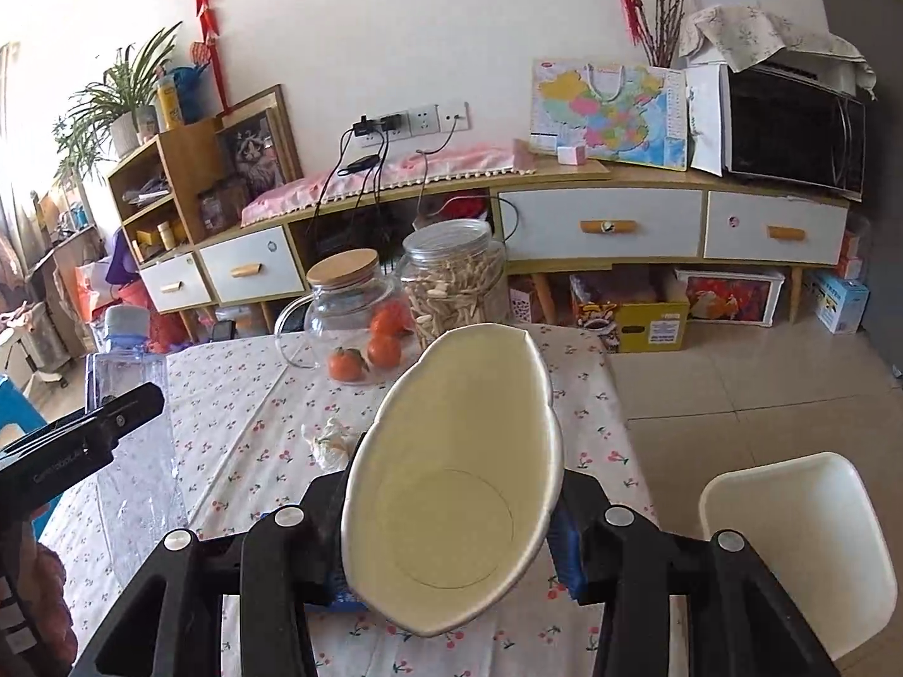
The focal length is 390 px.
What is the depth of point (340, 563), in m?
0.074
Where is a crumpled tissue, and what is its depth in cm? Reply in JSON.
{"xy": [331, 437], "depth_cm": 34.1}
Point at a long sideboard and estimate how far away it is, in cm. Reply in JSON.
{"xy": [603, 226], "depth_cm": 79.3}
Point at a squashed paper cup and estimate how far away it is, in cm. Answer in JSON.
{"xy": [457, 441], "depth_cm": 9.6}
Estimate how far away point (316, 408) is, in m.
0.413
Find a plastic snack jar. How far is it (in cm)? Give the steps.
Location: (457, 276)
Edge pixels: (404, 293), (505, 261)
Size in the image = √((505 − 404)² + (293 − 261)²) = 106 px
True size ≈ 10.4 cm
Distance from the camera = focal length × true size / size in the image = 390 × 10.4 / 106 = 38.3 cm
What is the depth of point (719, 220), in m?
0.716
